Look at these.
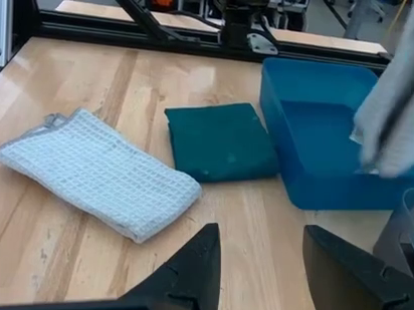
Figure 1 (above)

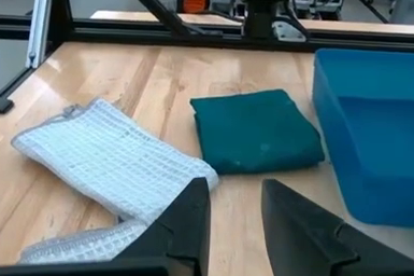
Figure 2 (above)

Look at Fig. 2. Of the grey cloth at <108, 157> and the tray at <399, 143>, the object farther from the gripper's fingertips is the tray.
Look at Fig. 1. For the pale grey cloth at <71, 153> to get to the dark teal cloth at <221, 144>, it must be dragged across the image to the right.
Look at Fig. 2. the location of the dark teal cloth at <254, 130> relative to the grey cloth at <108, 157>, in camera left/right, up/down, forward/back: 15.3 cm to the right, 2.8 cm up and 3.5 cm forward
